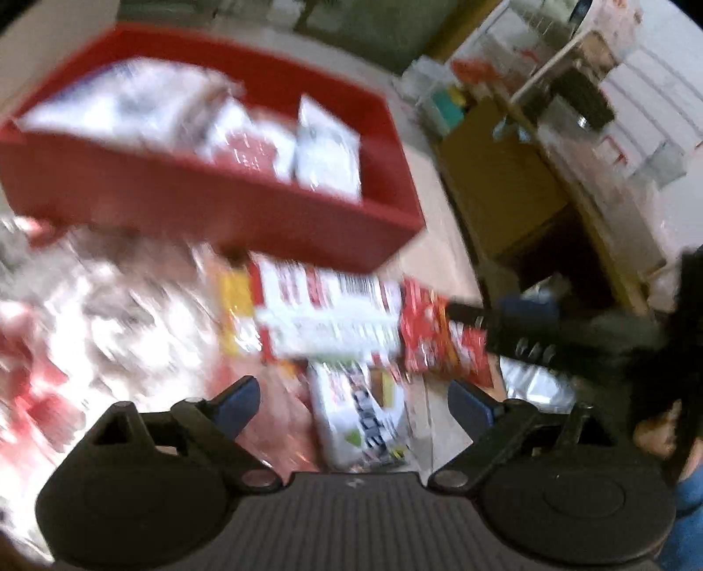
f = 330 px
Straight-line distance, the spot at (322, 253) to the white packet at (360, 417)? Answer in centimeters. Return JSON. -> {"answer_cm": 10.9}
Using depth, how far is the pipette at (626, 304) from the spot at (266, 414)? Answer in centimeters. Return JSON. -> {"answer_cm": null}
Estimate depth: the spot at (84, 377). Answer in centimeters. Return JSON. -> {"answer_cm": 13.1}
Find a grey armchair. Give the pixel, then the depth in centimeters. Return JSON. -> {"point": null, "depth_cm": null}
